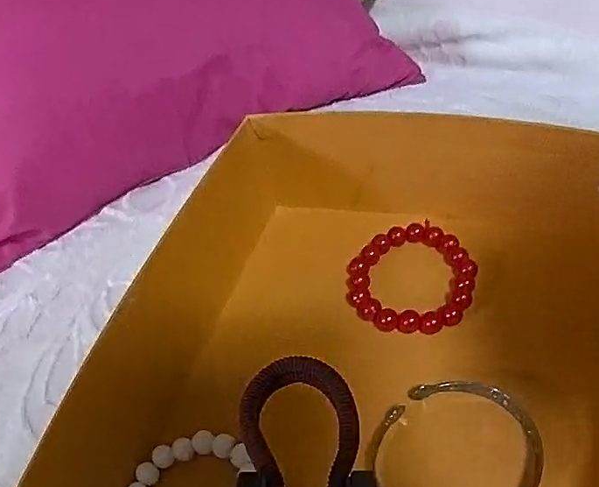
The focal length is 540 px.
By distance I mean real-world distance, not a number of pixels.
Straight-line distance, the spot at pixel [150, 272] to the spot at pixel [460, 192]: 14.8 centimetres.
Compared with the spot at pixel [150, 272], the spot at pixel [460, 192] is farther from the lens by 5.6 centimetres.
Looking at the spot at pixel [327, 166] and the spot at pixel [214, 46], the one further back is the spot at pixel [214, 46].
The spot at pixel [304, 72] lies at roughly 39.8 centimetres from the camera.
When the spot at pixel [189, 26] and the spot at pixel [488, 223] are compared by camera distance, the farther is the spot at pixel [189, 26].
